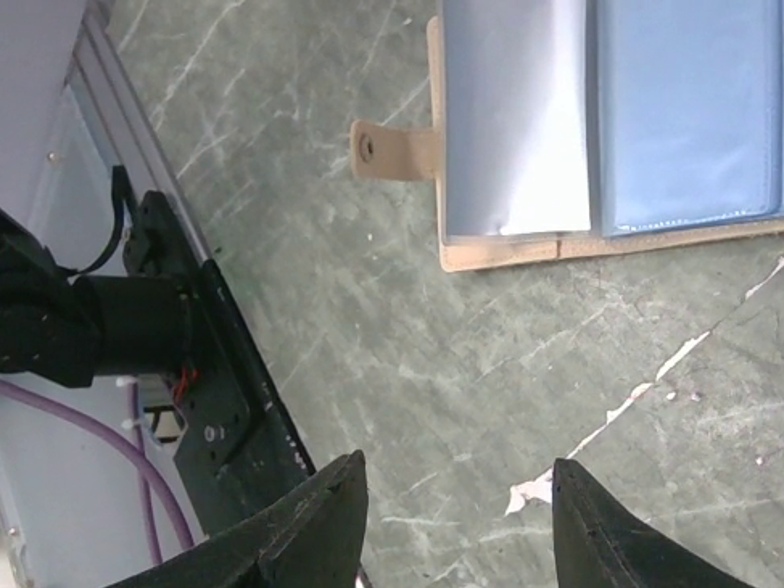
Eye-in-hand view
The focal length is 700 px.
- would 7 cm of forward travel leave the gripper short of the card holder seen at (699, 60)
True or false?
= true
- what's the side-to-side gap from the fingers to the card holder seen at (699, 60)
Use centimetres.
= right: 7.3
